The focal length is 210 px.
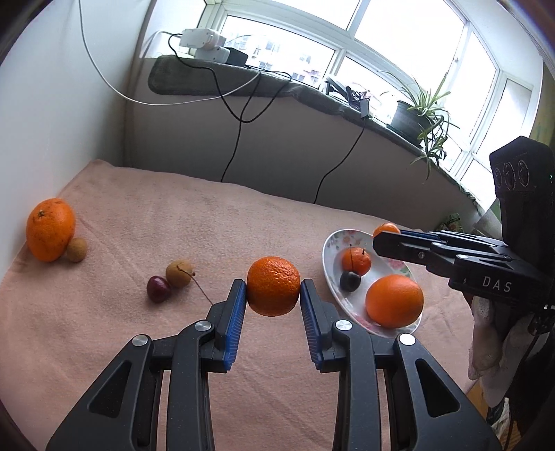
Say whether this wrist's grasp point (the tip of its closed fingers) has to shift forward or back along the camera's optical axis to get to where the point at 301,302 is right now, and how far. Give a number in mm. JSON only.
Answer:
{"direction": "back", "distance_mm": 18}

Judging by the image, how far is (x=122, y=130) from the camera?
1.170 feet

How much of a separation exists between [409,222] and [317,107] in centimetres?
57.5

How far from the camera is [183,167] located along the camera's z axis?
1.463ft

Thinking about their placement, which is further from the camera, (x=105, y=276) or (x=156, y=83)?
(x=156, y=83)

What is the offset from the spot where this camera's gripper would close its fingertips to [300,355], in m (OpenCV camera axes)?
(0.026, 0.084, 0.048)

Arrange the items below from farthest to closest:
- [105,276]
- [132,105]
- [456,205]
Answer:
[456,205] > [132,105] > [105,276]

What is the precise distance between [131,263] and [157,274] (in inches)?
1.32

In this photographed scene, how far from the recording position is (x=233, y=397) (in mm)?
131

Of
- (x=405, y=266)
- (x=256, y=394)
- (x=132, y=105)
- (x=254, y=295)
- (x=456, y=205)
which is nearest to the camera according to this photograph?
(x=254, y=295)

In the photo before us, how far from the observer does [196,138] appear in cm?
40.7

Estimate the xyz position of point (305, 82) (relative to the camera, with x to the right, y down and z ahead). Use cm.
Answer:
(18.8, -86.4, 101.0)

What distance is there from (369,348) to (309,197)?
50.6 cm

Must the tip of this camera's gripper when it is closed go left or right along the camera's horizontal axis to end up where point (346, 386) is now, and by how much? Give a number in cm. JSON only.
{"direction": "right", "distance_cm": 2.2}

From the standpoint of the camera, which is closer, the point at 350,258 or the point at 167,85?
the point at 350,258

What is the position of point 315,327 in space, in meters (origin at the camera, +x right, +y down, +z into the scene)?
(0.017, 0.039, 0.079)

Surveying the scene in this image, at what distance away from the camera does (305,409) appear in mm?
137

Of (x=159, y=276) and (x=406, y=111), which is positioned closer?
(x=159, y=276)

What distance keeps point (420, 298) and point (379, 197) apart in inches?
18.59

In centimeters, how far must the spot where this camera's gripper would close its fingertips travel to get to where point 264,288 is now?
1.9

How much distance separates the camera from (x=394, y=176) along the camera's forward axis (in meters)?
0.547

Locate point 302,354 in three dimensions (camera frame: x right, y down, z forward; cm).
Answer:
(2.8, 11.9, 18.0)

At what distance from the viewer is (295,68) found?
95.0 centimetres

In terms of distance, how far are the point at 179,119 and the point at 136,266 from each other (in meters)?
0.334

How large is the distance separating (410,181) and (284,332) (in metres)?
0.627

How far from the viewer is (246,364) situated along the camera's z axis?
0.518ft

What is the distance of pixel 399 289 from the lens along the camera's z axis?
19.7 cm
